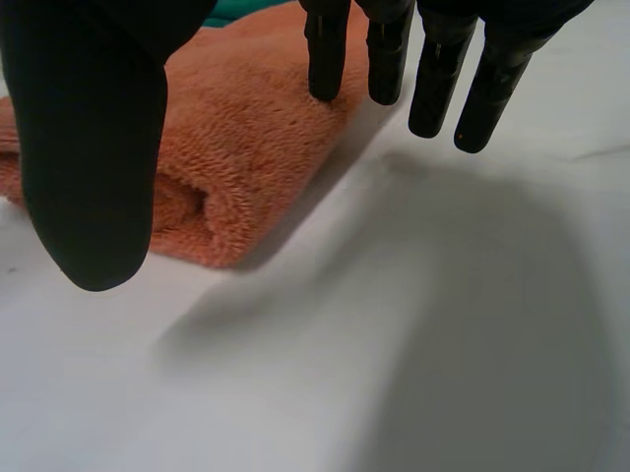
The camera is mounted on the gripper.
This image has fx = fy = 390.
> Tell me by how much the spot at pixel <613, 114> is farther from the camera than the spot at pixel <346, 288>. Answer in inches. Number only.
2.8
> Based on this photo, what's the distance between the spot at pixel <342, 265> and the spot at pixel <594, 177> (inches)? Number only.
4.4
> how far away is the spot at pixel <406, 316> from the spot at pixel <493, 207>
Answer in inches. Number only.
2.5
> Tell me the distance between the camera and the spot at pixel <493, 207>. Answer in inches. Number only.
5.9
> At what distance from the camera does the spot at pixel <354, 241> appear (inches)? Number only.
5.7
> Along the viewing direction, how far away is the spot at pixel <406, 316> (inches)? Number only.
4.6
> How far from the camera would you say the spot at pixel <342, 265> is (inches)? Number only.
5.4
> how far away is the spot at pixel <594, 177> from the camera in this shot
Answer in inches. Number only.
6.1
